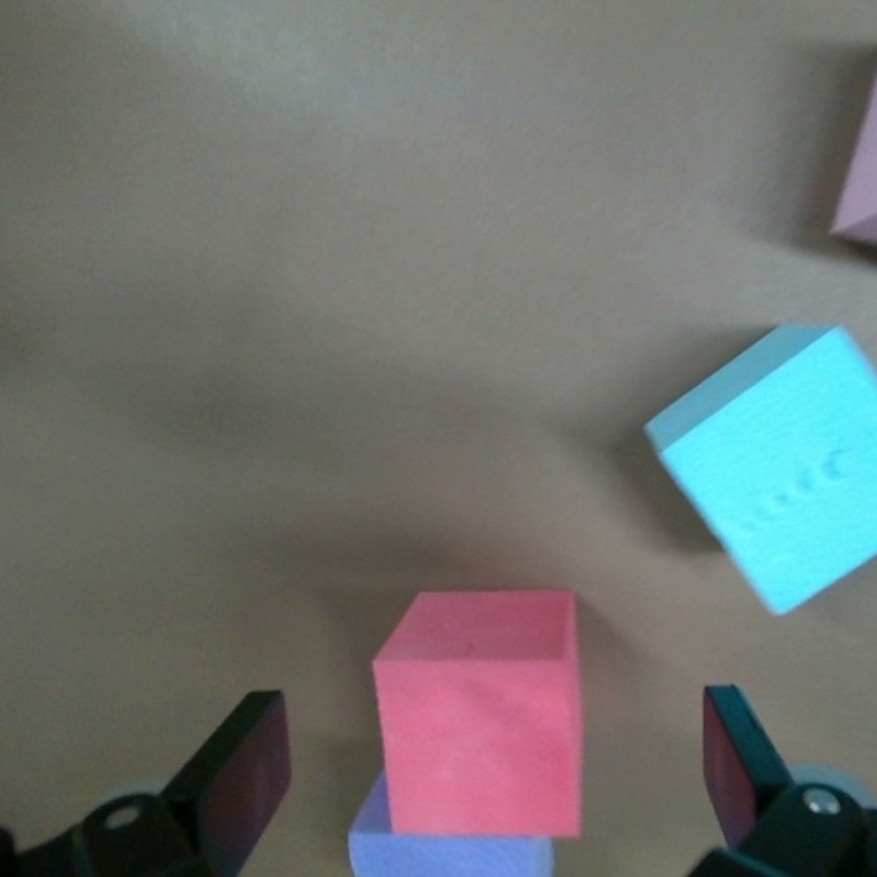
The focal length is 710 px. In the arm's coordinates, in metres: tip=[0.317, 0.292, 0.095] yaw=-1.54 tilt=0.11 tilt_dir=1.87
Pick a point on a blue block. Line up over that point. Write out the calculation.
Blue block: pixel (801, 461)
Where the gripper would land: (539, 563)
Error right in the picture ≈ 0.078 m
Error up in the picture ≈ 0.050 m
Picture right, in the arm's axes = (cos(yaw), sin(yaw)) = (cos(-1.54), sin(-1.54)) = (0.031, -1.000)
Picture up, in the arm's axes = (-sin(yaw), cos(yaw)) = (1.000, 0.031)
Move = error right × picture right + error up × picture up = 0.078 × (0.031, -1.000) + 0.050 × (1.000, 0.031) = (0.052, -0.076) m
Target = tip + move = (0.317, 0.292) + (0.052, -0.076) = (0.369, 0.216) m
Distance to move = √(0.052² + (-0.076)²) = 0.092 m
Lined up already (within 0.02 m)? 0.092 ≥ 0.02, so no
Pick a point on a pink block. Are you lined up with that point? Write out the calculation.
Pink block: pixel (475, 671)
Where the gripper would land: (539, 563)
Error right in the picture ≈ -0.012 m
Error up in the picture ≈ -0.013 m
Picture right, in the arm's axes = (cos(yaw), sin(yaw)) = (cos(-1.54), sin(-1.54)) = (0.031, -1.000)
Picture up, in the arm's axes = (-sin(yaw), cos(yaw)) = (1.000, 0.031)
Move = error right × picture right + error up × picture up = -0.012 × (0.031, -1.000) + (-0.013) × (1.000, 0.031) = (-0.013, 0.012) m
Target = tip + move = (0.317, 0.292) + (-0.013, 0.012) = (0.304, 0.304) m
Distance to move = √((-0.013)² + 0.012²) = 0.018 m
Lined up (within 0.02 m)? 0.018 < 0.02, so yes
